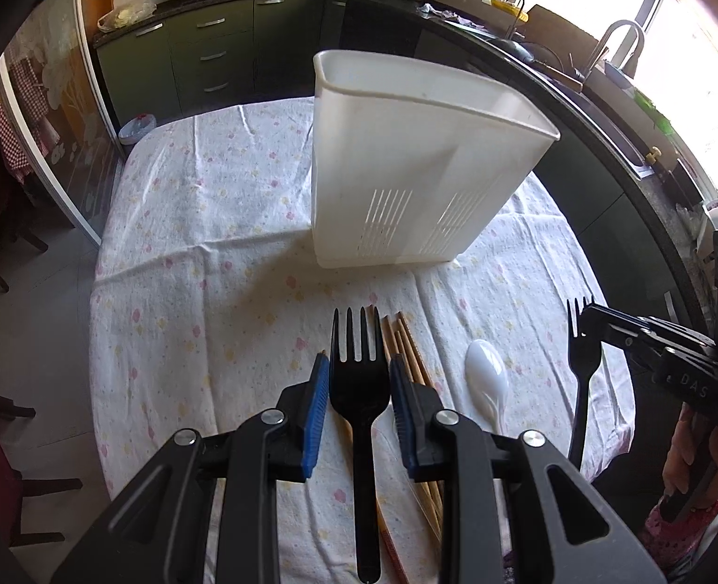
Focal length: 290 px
Point 123,285 is how far from the camera, in centimetres?
That's 20.0 centimetres.
How far from the camera would you say point 153,105 is, in centimetres?
Close to 108.1 centimetres.
70 centimetres: is point 292,76 farther than that from the camera? Write 1 for yes and 0 for no.
1
distance from point 398,307 to point 292,76, in centimetres?
About 188.0 centimetres apart.
Which has the larger depth value, point 302,336 or point 319,200?
That's point 302,336.
how far is it point 153,105 to point 319,200
Report lengths in centimetres.
Close to 180.8 centimetres.
How far away from the viewer does point 398,307 sit, in centimetres?
It's about 23.6 centimetres away.
